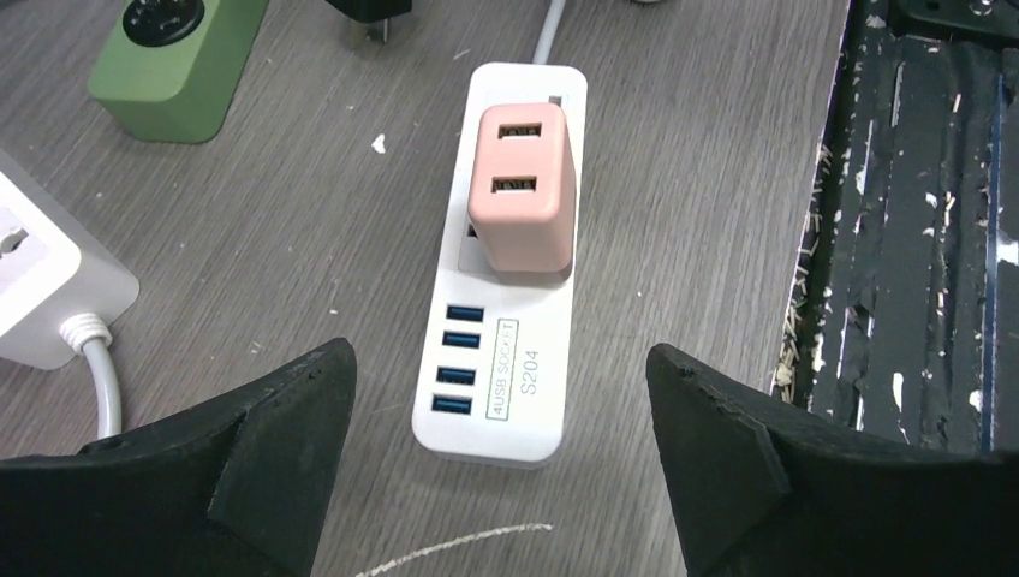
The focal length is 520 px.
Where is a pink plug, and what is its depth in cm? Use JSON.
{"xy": [522, 204], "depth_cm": 13.8}
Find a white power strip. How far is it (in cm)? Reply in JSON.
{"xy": [489, 399], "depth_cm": 16.6}
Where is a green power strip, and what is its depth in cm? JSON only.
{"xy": [171, 60], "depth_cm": 22.7}
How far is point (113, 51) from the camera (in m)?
0.230
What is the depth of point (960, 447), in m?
0.183
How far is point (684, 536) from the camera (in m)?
0.118
